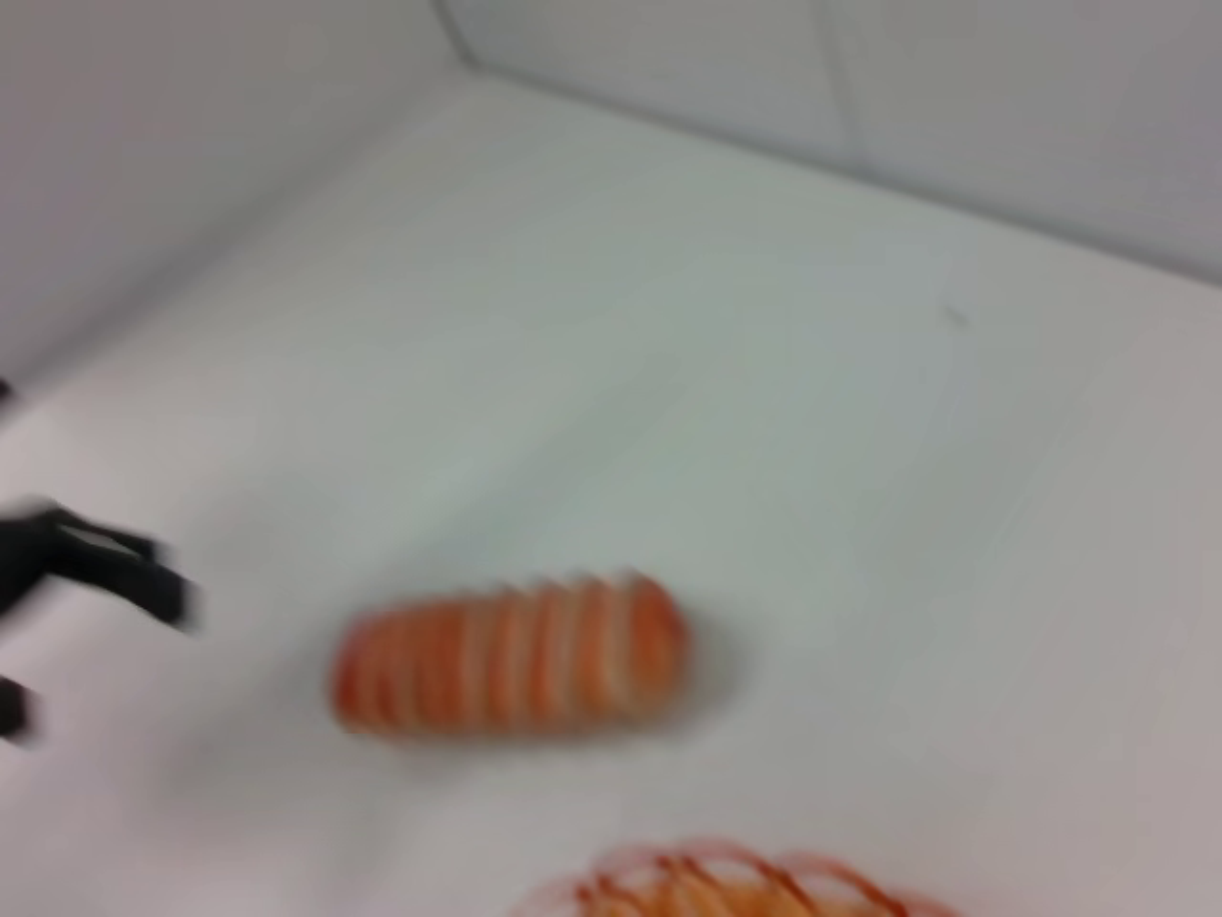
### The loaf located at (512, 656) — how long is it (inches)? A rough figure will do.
Around 5 inches long.

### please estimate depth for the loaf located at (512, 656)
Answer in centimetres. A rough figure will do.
Looks like 40 centimetres.

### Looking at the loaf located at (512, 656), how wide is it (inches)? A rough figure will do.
About 2 inches, judging by the image.

